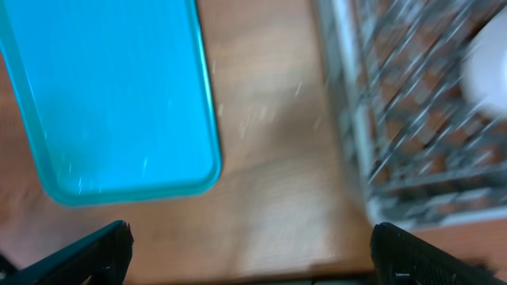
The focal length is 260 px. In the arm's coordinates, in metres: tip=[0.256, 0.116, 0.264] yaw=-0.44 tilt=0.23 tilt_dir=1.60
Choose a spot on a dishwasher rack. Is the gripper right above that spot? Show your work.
Dishwasher rack: pixel (425, 155)
Going straight down, the gripper lands at: (272, 122)
Error right in the picture ≈ 0.202 m
Error up in the picture ≈ -0.037 m
Picture right, in the arm's axes = (cos(yaw), sin(yaw)) = (cos(-0.44), sin(-0.44)) = (0.905, -0.426)
Picture up, in the arm's axes = (-sin(yaw), cos(yaw)) = (0.426, 0.905)
Move = error right · picture right + error up · picture up = 0.202 · (0.905, -0.426) + (-0.037) · (0.426, 0.905) = (0.167, -0.120) m
New position = tip + move = (0.256, 0.116) + (0.167, -0.120) = (0.423, -0.004) m
Length of the move = √(0.167² + (-0.120)²) = 0.206 m
Lined up (within 0.02 m)? 0.206 ≥ 0.02, so no
